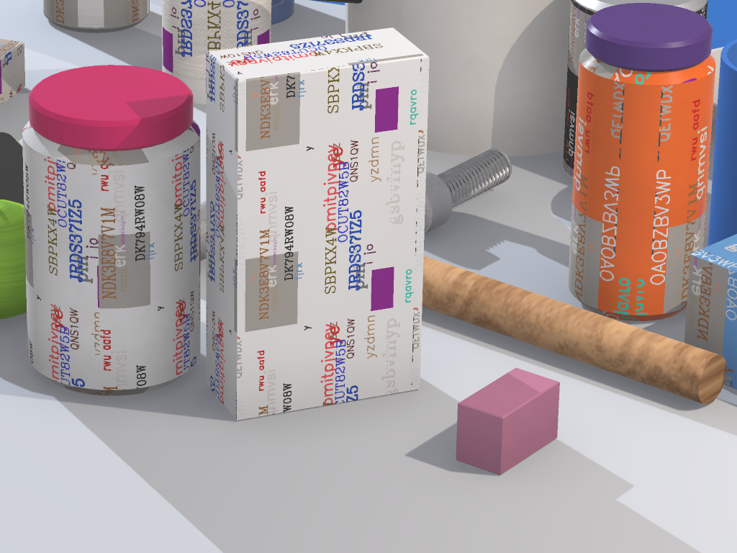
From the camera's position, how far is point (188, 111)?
4.998ft

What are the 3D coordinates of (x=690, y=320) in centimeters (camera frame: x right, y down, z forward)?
(15.6, 2.1, 158.4)

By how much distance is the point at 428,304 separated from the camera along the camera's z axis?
1639 mm

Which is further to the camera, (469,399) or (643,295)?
(643,295)

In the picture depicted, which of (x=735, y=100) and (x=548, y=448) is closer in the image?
(x=548, y=448)

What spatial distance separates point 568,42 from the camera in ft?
5.979

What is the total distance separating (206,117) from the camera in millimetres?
1511

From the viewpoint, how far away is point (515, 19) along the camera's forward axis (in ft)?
5.924

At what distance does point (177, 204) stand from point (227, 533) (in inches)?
6.85

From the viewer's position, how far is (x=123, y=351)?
154.1 cm

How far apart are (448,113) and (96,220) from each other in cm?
36.9

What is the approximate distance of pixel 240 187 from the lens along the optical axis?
1.486m

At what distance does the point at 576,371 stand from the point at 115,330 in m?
0.228

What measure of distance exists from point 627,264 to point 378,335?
0.497ft

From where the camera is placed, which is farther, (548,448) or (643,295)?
(643,295)

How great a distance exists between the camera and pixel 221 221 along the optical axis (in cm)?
151.3

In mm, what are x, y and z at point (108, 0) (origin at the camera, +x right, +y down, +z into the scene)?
(-159, -169, 2001)

